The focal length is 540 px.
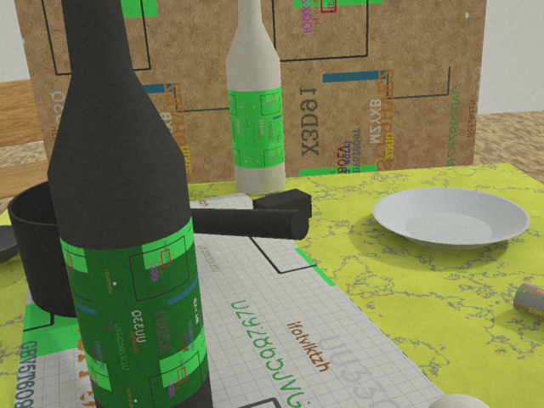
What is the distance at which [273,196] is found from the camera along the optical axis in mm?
691

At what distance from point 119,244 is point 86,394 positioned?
17.9 cm

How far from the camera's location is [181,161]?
0.304 m

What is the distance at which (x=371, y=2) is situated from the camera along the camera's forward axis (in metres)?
0.932

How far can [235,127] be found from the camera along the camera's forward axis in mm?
773

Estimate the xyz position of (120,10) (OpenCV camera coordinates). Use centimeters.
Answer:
(-7.8, -9.9, 27.8)

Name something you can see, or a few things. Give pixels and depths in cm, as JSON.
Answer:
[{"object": "plate", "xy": [450, 218], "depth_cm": 67.3}]

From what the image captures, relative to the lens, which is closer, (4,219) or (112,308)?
(112,308)

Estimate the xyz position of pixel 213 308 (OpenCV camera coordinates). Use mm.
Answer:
(-54, 98, 508)

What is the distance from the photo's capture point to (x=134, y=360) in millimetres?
313

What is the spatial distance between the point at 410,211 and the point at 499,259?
0.141 m

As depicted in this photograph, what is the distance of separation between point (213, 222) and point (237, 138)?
357mm

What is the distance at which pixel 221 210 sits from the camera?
1.434 feet

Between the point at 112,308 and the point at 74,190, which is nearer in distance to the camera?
the point at 74,190

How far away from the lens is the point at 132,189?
27.9 cm

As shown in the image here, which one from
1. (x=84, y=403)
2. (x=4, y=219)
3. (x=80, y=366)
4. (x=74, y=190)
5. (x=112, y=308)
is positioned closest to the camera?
(x=74, y=190)

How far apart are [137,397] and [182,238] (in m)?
0.100

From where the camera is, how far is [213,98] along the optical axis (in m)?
0.976
